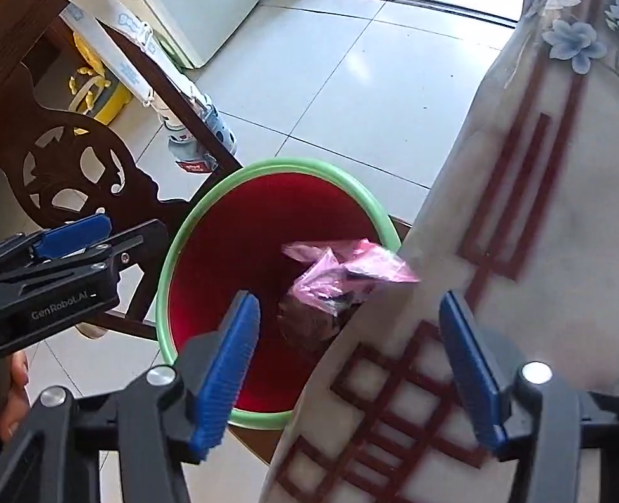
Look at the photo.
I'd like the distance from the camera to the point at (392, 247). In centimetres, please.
about 31.0 centimetres
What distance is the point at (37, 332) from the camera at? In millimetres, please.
about 128 millimetres
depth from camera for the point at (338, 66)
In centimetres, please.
about 125.9 centimetres
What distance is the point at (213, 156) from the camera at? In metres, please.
about 0.603 metres
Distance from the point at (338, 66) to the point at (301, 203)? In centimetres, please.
about 104.2 centimetres
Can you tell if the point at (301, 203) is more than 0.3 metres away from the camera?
yes
